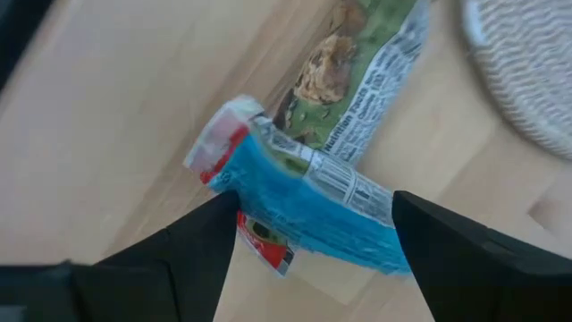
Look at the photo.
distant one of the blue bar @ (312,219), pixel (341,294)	pixel (341,294)
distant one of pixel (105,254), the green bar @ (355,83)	pixel (105,254)
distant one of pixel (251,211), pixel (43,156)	pixel (43,156)
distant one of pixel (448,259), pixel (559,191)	pixel (559,191)
